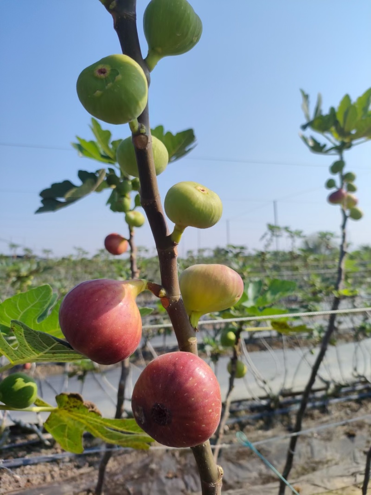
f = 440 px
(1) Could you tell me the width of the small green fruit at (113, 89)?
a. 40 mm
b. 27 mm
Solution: a
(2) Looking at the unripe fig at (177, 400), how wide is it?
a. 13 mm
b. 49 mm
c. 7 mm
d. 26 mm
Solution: b
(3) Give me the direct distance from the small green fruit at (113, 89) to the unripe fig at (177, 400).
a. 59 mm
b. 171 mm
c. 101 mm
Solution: b
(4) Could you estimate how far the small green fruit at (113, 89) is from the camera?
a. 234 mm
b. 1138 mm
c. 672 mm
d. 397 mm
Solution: a
